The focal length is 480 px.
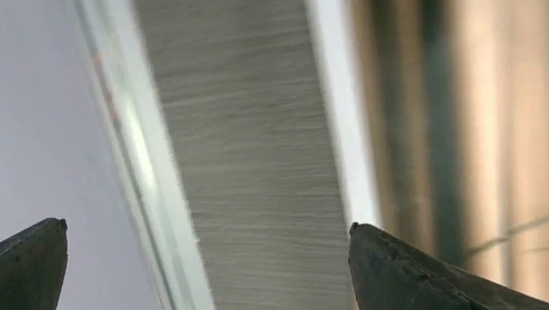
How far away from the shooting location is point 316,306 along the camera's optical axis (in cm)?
33.1

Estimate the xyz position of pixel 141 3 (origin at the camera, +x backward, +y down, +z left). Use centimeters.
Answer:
(-28.2, -9.1, 8.0)

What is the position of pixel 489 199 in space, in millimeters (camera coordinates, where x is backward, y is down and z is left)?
(-264, 24, -111)

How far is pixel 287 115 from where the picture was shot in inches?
11.10

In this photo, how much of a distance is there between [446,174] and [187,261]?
204 mm

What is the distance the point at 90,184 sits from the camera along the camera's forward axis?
0.37 metres

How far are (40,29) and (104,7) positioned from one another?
5.8cm

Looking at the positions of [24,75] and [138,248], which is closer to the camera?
[24,75]

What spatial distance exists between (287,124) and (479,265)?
0.13 m

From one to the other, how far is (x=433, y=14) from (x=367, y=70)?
0.04 metres

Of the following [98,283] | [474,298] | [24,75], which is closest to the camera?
[474,298]

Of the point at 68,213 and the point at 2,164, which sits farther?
the point at 68,213

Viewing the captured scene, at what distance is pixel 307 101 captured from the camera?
10.79 inches

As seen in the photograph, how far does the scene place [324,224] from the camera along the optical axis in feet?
0.99

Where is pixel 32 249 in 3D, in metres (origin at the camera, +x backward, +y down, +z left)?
(-0.113, 0.024, 0.061)

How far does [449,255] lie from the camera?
28.4cm

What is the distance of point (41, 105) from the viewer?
0.32 meters

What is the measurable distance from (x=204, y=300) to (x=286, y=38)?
22.8 centimetres

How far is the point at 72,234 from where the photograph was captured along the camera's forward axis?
0.35m

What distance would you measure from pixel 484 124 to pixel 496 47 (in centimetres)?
3.8

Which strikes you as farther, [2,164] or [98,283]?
[98,283]

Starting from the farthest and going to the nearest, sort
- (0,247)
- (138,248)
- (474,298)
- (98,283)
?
(138,248) → (98,283) → (0,247) → (474,298)

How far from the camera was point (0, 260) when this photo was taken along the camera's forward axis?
9.8cm
